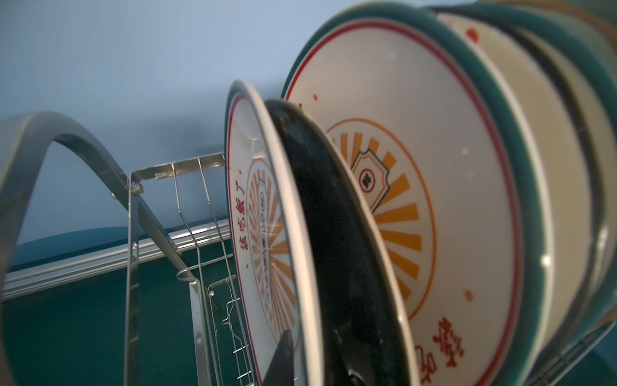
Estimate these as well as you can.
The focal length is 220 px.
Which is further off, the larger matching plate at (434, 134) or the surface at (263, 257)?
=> The surface at (263, 257)
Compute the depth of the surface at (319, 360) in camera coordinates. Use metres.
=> ~0.061 m
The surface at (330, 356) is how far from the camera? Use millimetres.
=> ~65 mm
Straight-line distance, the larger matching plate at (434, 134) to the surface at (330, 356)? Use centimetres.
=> ~7.7 cm
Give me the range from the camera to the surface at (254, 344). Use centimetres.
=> ~17.5 cm
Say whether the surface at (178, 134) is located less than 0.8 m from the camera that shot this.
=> Yes
